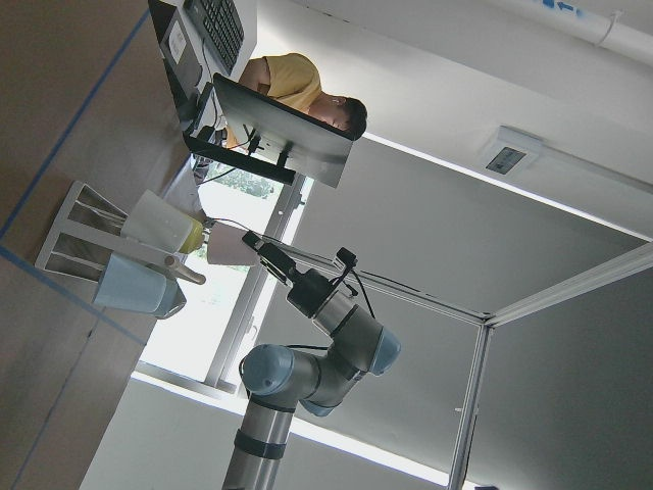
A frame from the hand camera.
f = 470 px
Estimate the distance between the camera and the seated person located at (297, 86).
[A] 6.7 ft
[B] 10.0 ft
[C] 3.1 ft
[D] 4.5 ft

[A]

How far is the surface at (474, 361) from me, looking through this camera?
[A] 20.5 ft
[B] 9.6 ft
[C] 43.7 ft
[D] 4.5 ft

[D]

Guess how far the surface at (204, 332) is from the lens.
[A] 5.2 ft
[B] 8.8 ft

[B]

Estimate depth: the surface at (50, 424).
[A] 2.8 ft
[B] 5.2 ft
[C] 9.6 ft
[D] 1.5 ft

[A]

